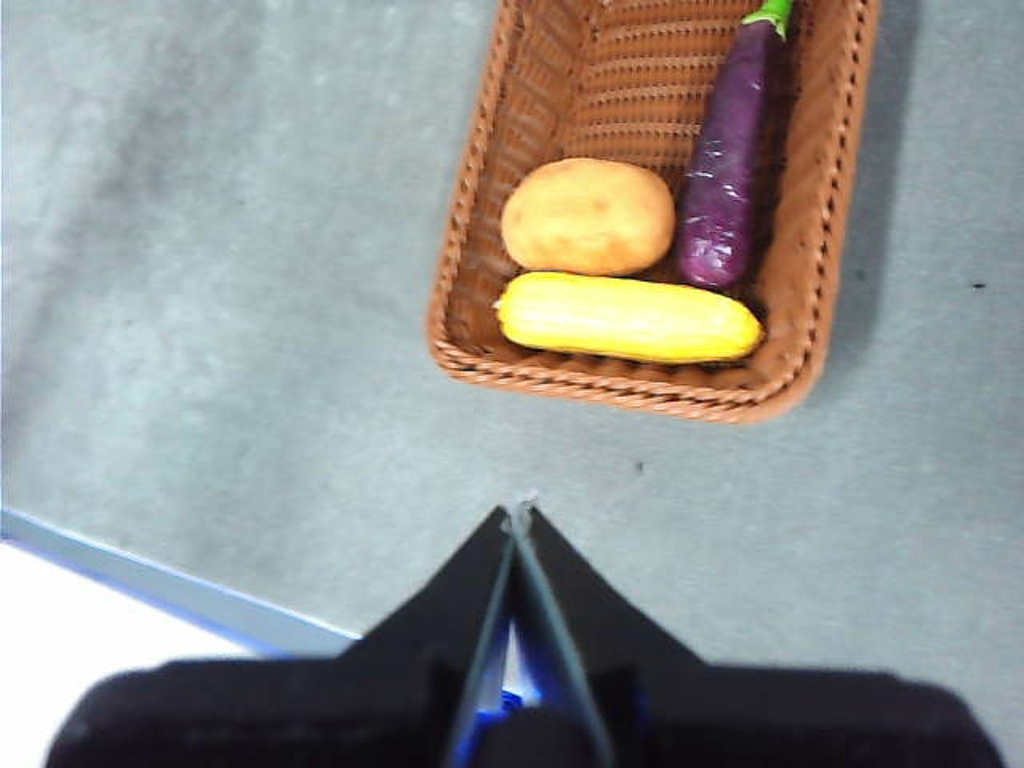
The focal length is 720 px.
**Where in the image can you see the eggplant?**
x=730, y=167

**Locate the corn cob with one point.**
x=629, y=320

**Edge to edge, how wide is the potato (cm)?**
roughly 5.6 cm

